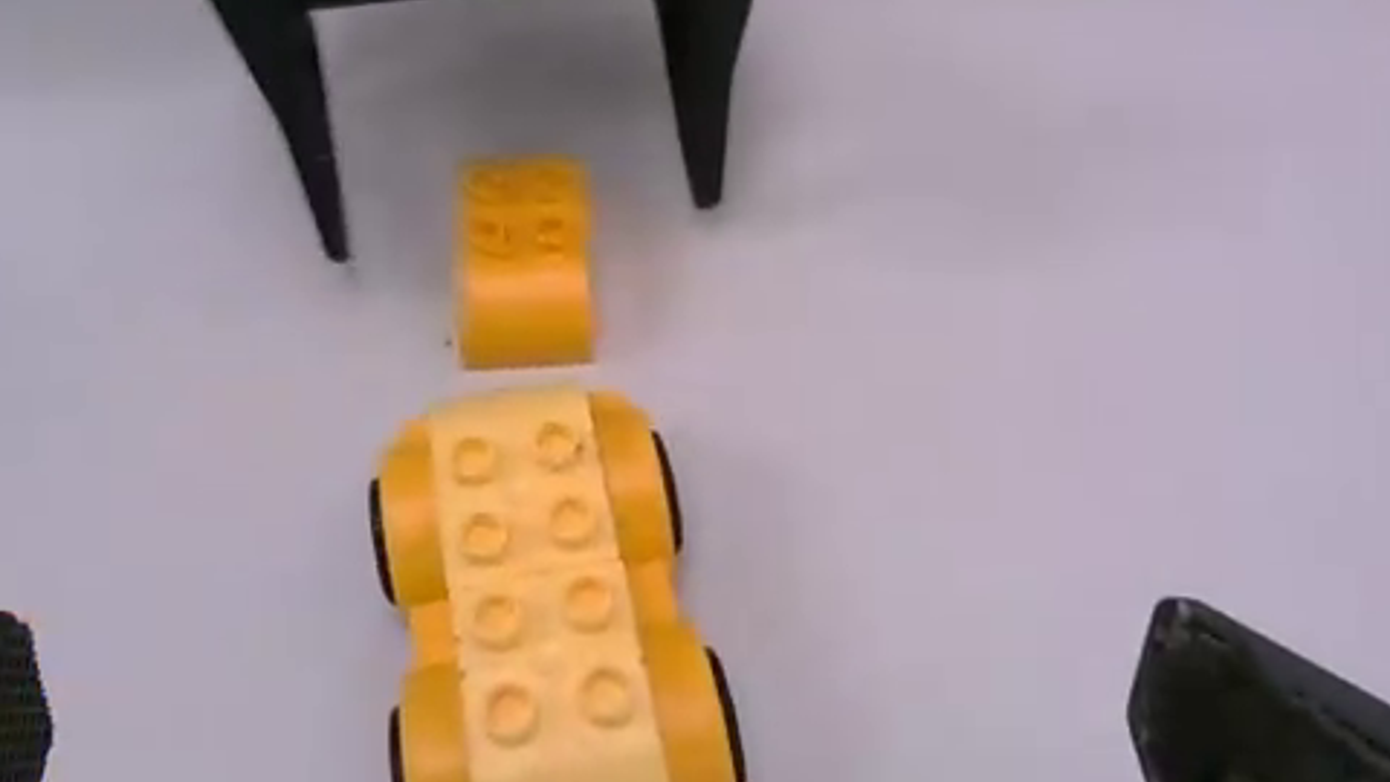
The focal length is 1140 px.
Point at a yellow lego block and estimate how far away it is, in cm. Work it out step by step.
Position in the image: (525, 209)
Edges: (518, 160), (528, 365)
Span in the image = sqrt((528 - 518)**2 + (365 - 160)**2) = 205 px
Real span ~ 5.3 cm
Depth = focal length * real span / span in the image = 1140 * 5.3 / 205 = 29.5 cm
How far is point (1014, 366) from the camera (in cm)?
27.0
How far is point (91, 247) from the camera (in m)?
0.305
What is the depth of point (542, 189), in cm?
28.2
